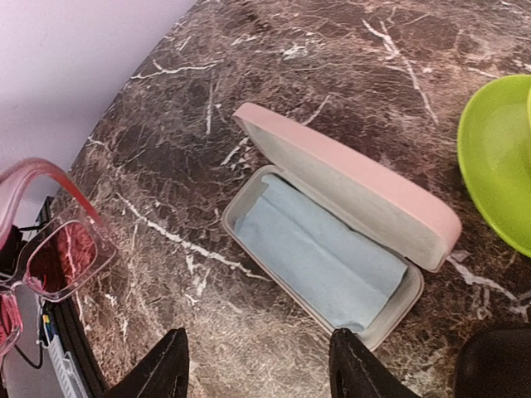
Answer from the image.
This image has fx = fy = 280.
Robot, is the blue cloth at (319, 261) under 6 cm from your finger tips? Format: JSON
Answer: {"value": false}
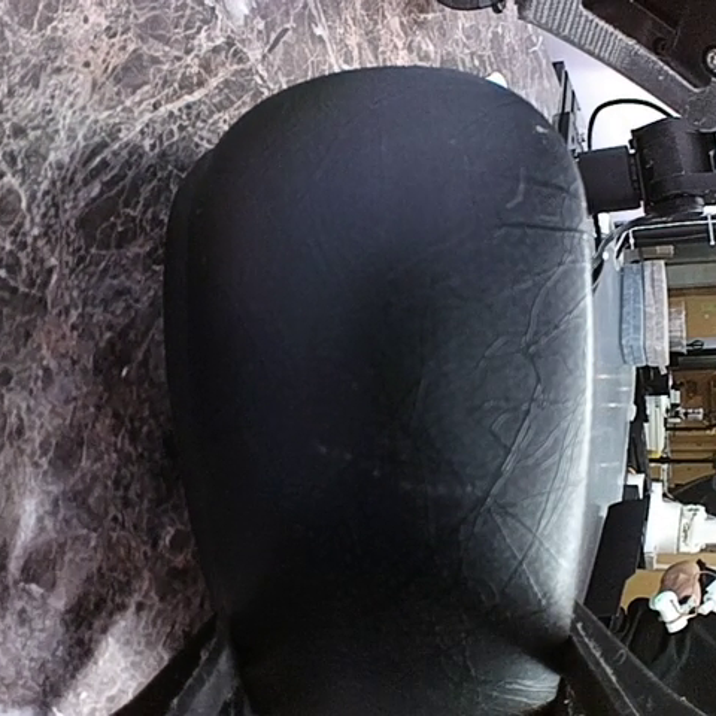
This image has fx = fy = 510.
Robot, is the open black case at (387, 373) under 3 cm from your finger tips? Format: JSON
Answer: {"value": false}
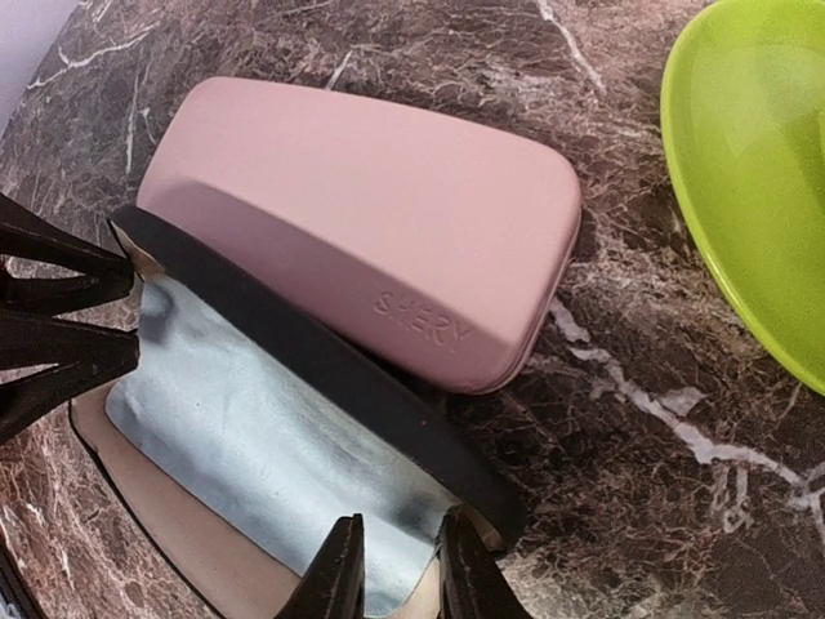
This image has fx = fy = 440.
Robot, is the lime-green dish at (761, 169) under 30 cm from your finger tips? Format: JSON
Answer: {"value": true}
